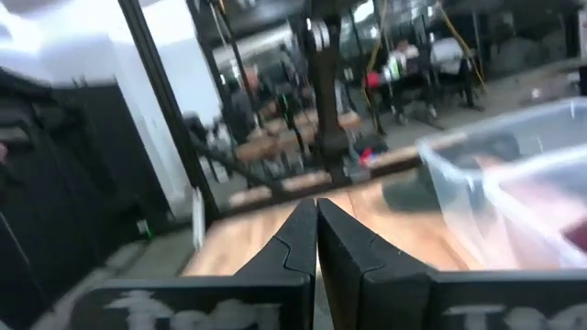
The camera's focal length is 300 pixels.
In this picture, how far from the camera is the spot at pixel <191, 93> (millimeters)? 3420 millimeters
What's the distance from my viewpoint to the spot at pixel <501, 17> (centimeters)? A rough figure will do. 396 centimeters
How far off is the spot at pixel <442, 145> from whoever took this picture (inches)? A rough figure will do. 18 inches
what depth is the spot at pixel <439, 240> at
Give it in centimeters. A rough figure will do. 47 centimeters
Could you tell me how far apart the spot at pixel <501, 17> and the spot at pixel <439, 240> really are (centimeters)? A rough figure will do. 481 centimeters
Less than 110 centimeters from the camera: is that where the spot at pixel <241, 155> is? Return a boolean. false
